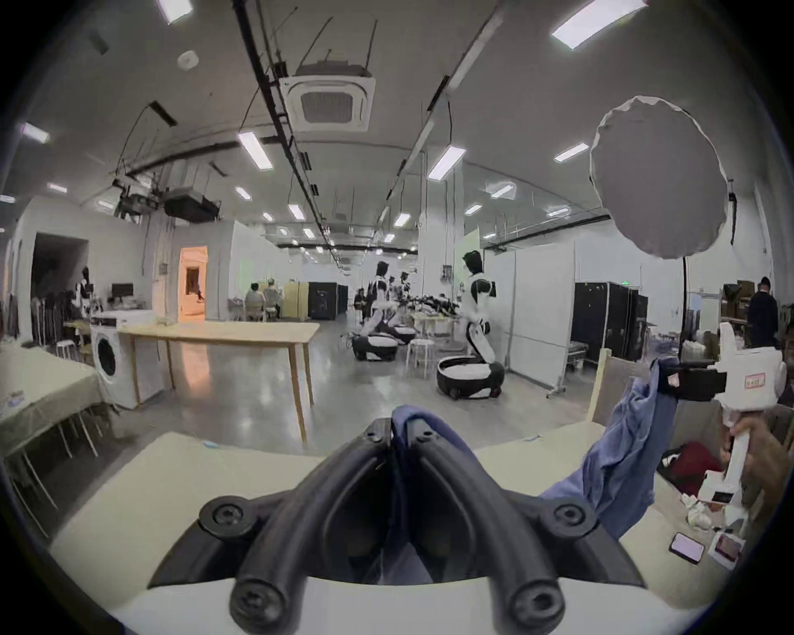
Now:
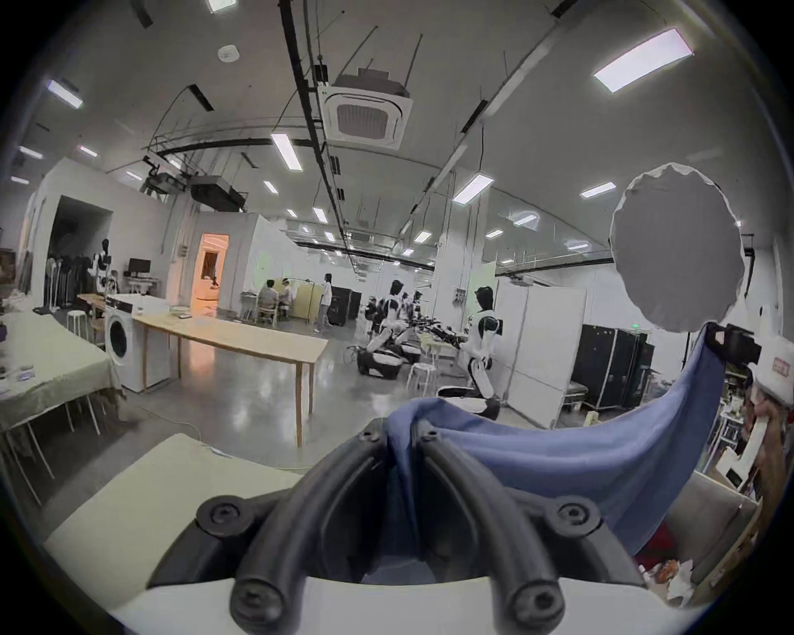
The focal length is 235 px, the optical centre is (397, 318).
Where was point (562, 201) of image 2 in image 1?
[537, 169]
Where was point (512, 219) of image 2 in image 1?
[489, 192]
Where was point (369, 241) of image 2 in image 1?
[348, 233]
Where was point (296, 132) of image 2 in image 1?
[263, 131]
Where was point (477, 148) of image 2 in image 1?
[445, 123]
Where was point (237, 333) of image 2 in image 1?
[225, 329]
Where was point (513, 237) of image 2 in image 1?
[492, 211]
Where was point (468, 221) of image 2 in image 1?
[445, 198]
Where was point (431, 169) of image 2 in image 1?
[402, 151]
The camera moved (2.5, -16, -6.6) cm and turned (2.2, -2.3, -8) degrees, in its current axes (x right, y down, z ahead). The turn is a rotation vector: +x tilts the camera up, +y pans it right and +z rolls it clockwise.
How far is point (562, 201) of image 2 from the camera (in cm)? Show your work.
Match in image 1: (537, 169)
Lens distortion: too large to triangulate
Estimated depth ≈ 523.0 cm
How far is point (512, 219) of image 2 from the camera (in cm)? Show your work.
Match in image 1: (489, 192)
Lens distortion: too large to triangulate
Estimated depth ≈ 688.5 cm
